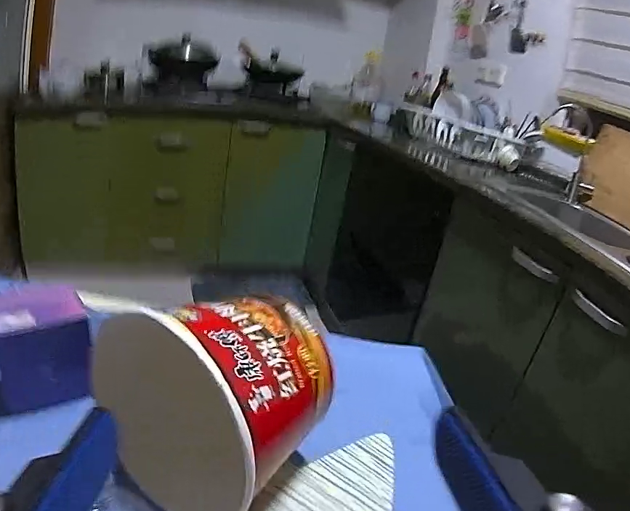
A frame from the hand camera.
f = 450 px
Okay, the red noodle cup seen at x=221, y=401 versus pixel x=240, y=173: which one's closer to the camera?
Going with the red noodle cup seen at x=221, y=401.
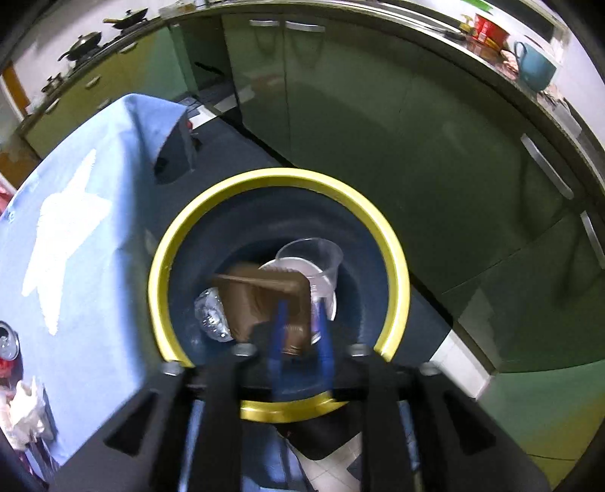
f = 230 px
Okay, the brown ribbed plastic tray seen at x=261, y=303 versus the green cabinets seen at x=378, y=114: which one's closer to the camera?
Going with the brown ribbed plastic tray.
